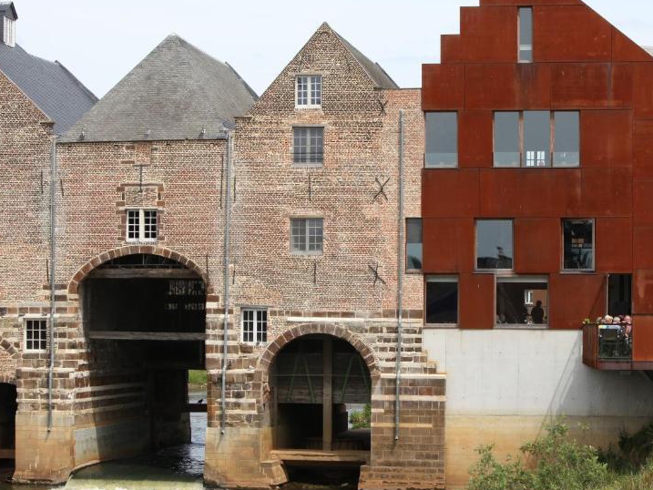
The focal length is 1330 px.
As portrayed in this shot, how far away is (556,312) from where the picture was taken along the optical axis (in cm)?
3660

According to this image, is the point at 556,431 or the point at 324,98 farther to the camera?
the point at 324,98

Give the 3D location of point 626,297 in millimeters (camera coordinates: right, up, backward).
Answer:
(8296, -1450, -36702)

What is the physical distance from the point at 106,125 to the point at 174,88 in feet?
7.87

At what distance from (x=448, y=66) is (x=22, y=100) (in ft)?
42.5

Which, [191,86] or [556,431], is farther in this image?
[191,86]

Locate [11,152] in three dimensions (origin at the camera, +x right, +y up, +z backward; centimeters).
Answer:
(-942, 277, -4021)

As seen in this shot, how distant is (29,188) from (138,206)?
11.6 feet

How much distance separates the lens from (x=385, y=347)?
123 feet

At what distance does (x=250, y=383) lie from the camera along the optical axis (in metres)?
38.3

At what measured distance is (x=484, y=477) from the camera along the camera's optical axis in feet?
76.0

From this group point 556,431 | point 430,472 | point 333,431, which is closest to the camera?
point 556,431

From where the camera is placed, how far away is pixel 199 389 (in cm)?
7293

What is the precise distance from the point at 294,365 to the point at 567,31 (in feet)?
41.5

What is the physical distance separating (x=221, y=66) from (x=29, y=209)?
9322 millimetres

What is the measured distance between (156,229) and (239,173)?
297cm

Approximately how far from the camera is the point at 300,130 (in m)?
38.4

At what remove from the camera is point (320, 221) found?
38.2m

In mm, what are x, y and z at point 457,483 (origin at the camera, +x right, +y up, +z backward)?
(3598, -6535, -36499)

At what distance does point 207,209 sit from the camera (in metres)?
38.7

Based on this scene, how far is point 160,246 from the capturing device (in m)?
39.0

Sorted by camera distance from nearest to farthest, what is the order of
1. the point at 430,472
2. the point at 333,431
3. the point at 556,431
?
1. the point at 556,431
2. the point at 430,472
3. the point at 333,431
